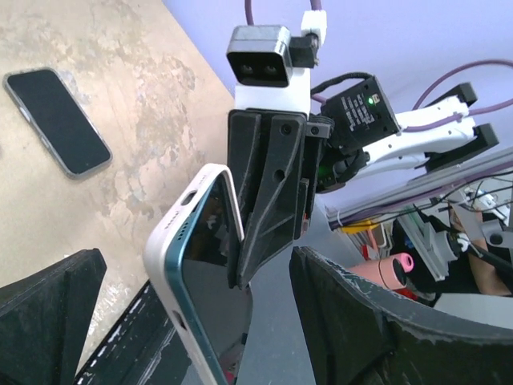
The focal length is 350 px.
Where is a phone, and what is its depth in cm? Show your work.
Location: (53, 112)
Edges: (23, 71), (93, 170)
Span in the image = sqrt((93 - 23)^2 + (170 - 71)^2) = 121 px
True span: about 15.0 cm
Depth = focal length * true span / span in the image = 350 * 15.0 / 121 = 43.4 cm
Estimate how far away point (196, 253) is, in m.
0.161
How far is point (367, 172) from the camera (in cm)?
51.8
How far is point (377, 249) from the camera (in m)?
0.994
